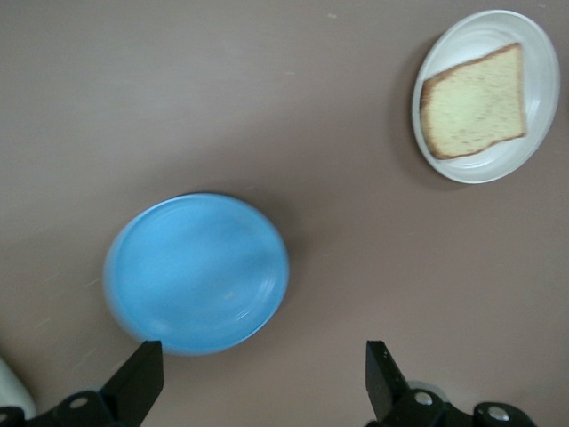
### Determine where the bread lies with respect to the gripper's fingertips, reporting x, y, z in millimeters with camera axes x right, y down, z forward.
(240, -194, 259)

